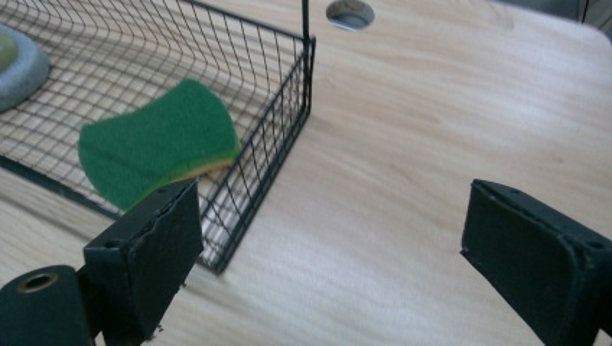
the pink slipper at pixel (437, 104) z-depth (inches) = Can't see any pink slipper.
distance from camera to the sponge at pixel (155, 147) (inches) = 9.3
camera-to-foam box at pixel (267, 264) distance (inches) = Not in frame.
